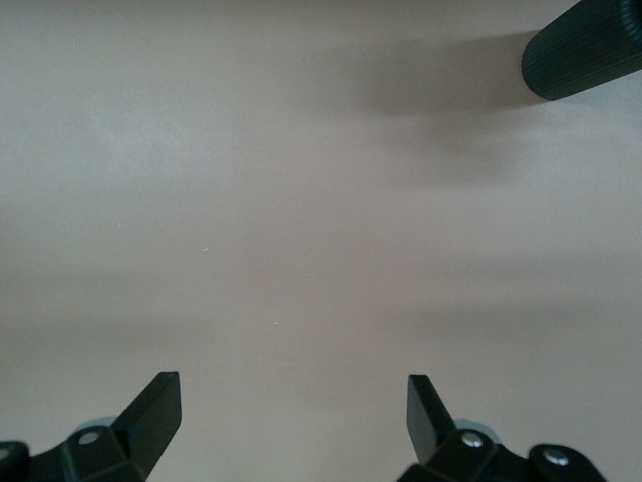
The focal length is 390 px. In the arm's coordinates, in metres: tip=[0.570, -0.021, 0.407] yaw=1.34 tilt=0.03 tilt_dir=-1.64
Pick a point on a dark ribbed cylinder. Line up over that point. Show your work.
Dark ribbed cylinder: pixel (592, 47)
Spot straight below the gripper: (321, 249)
Offset right in the image ≈ 0.276 m
Offset up in the image ≈ 0.223 m
Image right, in the arm's axes = (cos(yaw), sin(yaw)) = (cos(1.34), sin(1.34)) = (0.229, 0.973)
Image up, in the arm's axes = (-sin(yaw), cos(yaw)) = (-0.973, 0.229)
Move = offset right * image right + offset up * image up = 0.276 * (0.229, 0.973) + 0.223 * (-0.973, 0.229) = (-0.154, 0.320) m
New position = tip + move = (0.570, -0.021) + (-0.154, 0.320) = (0.416, 0.299) m
Distance to move = sqrt((-0.154)^2 + 0.320^2) = 0.355 m
Lined up already (within 0.02 m)? 0.355 >= 0.02, so no
